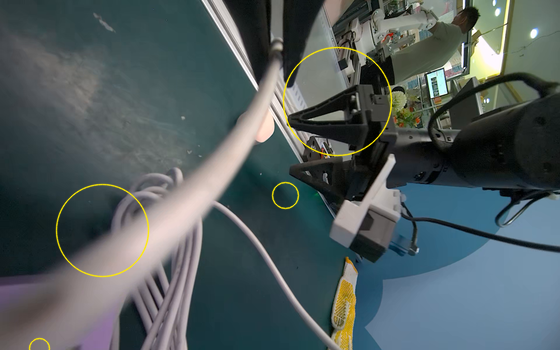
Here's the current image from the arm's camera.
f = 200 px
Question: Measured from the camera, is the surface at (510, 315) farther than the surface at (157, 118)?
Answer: Yes

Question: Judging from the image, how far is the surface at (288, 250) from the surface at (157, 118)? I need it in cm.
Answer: 22.7 cm

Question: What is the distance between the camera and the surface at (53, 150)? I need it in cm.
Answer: 11.9 cm

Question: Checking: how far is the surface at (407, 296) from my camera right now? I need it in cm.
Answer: 50.7 cm

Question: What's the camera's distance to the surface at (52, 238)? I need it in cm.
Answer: 11.4 cm

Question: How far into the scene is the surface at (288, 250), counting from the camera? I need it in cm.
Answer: 29.8 cm

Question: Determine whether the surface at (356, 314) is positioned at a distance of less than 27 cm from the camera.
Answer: No

